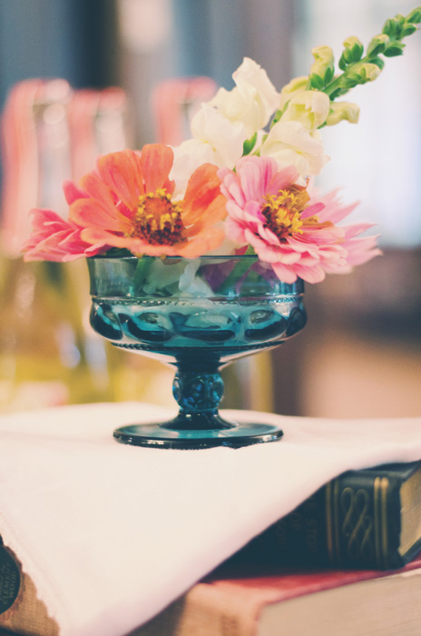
depth of the pink zinnia located at (290,223)
Give it in mm. Reply in plain English. Answer: The pink zinnia located at (290,223) sits about 525 millimeters away.
Distance of the blue glass compote bowl located at (194,334) from the lens? Give it in mm. Reply in plain English. Answer: The blue glass compote bowl located at (194,334) sits about 538 millimeters away.
How much does the vase base foot measure along its longest side? Give it in mm. Reply in plain English. Answer: About 75 millimeters.
